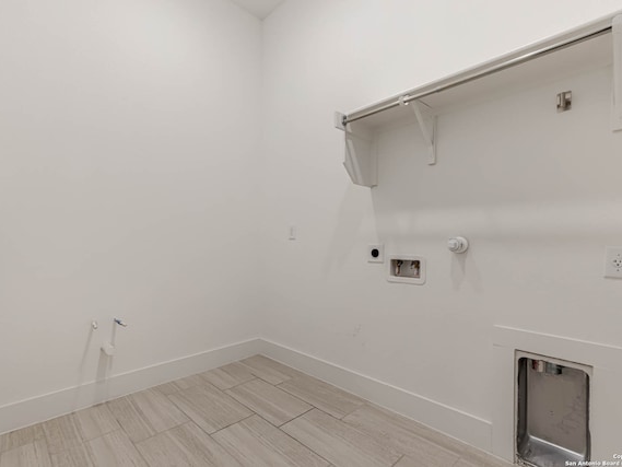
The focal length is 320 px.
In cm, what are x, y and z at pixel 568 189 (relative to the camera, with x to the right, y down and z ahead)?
(106, -18, 131)

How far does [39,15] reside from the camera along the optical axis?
1753 millimetres

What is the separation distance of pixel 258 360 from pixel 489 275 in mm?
1900

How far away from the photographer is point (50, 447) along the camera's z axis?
60.5 inches

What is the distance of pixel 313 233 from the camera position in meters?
2.37

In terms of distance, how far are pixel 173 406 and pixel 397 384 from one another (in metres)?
1.35

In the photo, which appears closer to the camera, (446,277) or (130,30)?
(446,277)

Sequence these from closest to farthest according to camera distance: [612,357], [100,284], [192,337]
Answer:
[612,357] → [100,284] → [192,337]

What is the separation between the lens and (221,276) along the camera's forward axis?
100 inches

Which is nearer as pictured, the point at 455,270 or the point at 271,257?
the point at 455,270

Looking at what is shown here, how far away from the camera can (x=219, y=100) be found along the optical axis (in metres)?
2.55

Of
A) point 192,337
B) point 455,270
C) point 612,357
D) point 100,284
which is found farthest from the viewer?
point 192,337

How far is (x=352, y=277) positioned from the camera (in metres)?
2.10

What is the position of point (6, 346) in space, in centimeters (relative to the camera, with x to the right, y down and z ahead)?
(-161, 59, 166)

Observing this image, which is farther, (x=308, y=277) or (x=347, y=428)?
(x=308, y=277)

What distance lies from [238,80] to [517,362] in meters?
2.73

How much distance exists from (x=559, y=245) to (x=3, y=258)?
8.72ft

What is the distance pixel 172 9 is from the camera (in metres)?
2.29

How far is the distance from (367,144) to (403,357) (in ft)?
4.18

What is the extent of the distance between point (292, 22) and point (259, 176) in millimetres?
1260

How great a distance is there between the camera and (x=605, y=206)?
124 cm

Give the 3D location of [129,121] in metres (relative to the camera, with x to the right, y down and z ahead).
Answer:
(-1.19, -0.73, 2.08)

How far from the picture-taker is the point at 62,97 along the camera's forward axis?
5.99ft
